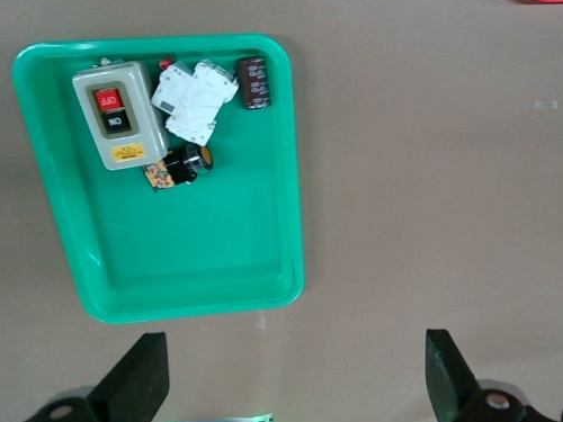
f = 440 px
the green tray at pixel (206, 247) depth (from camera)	21.2in
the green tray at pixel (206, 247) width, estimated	10.4in
